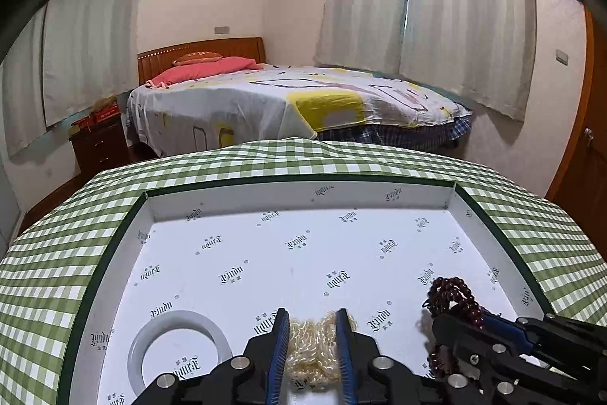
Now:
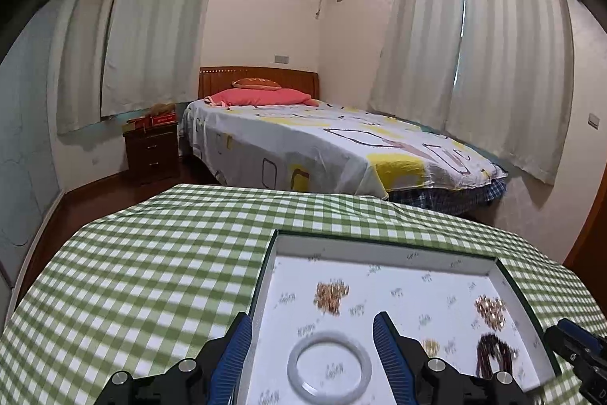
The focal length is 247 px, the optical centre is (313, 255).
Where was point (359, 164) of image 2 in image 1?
[277, 105]
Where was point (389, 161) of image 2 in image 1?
[315, 96]
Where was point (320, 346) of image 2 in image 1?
[173, 331]
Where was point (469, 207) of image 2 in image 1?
[431, 147]
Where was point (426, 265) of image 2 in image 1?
[349, 201]
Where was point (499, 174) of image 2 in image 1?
[462, 112]
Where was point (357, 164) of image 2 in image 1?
[275, 105]
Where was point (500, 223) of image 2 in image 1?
[469, 164]
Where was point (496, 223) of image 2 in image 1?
[464, 164]
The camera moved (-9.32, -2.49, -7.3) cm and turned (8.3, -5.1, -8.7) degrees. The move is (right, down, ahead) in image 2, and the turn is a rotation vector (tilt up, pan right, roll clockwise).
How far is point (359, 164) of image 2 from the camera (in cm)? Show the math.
In image 1: (277, 105)
Lens distortion: too large to triangulate
Depth by eye ~ 51.0 cm
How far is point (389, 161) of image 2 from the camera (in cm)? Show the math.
In image 1: (315, 96)
Lens distortion: too large to triangulate
Depth by eye ~ 52.9 cm
